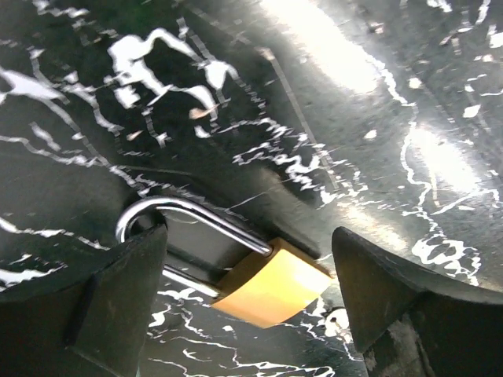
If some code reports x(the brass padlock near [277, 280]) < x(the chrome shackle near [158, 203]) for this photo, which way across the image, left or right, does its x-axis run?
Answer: left
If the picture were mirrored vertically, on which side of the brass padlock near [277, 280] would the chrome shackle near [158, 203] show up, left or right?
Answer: left
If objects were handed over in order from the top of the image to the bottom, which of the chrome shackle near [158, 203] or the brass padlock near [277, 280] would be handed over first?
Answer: the chrome shackle
